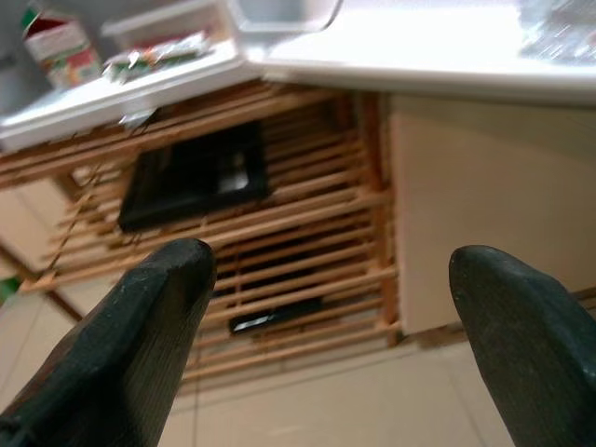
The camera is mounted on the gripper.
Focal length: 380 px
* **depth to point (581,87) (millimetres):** 194
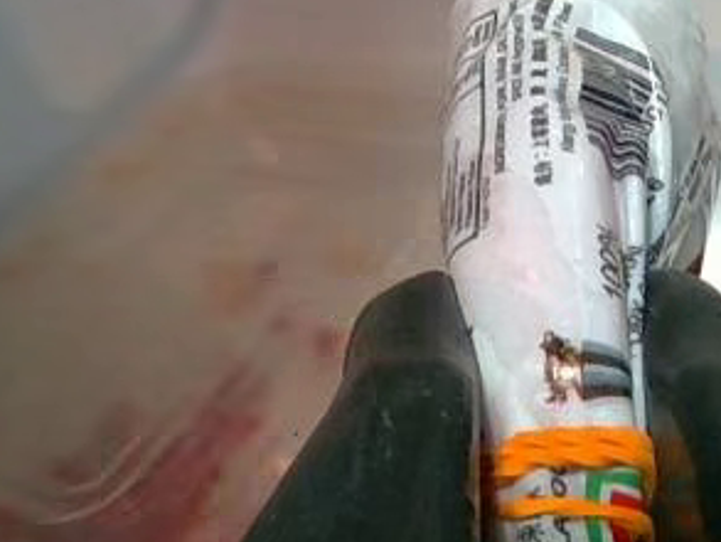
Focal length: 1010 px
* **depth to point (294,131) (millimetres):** 281
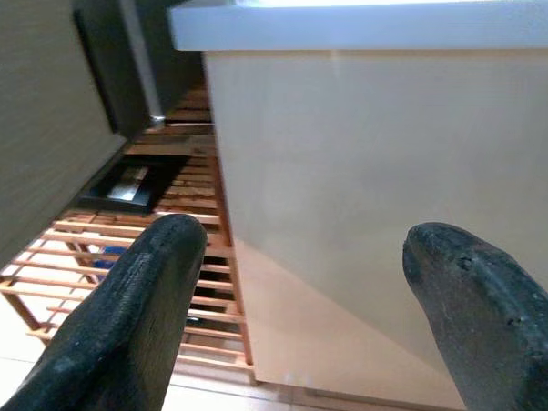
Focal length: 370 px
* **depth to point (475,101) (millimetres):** 310
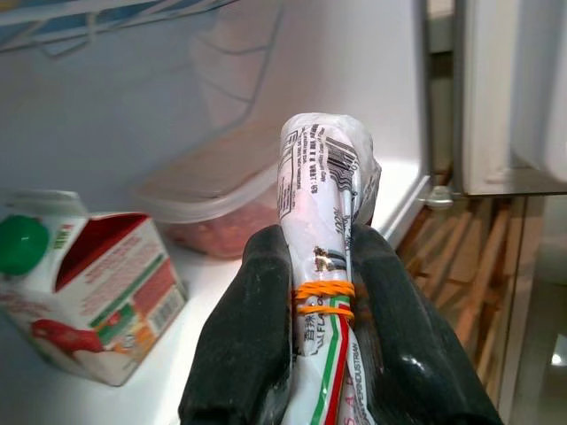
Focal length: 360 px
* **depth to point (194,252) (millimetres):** 292
